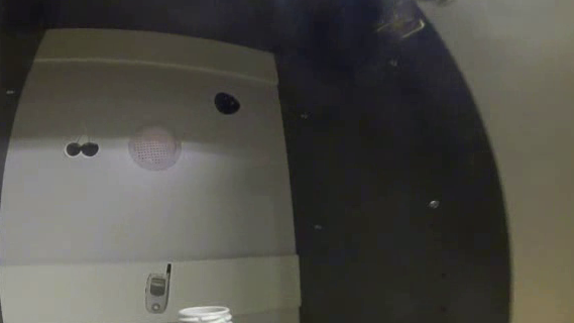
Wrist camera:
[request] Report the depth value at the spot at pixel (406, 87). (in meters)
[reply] Around 0.292 meters
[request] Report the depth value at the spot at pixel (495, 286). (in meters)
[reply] Around 0.185 meters
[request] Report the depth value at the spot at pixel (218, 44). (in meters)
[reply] Around 0.469 meters
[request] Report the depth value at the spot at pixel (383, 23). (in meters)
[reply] Around 0.317 meters
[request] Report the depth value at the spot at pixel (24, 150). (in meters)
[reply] Around 0.277 meters
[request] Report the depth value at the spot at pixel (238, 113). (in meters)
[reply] Around 0.441 meters
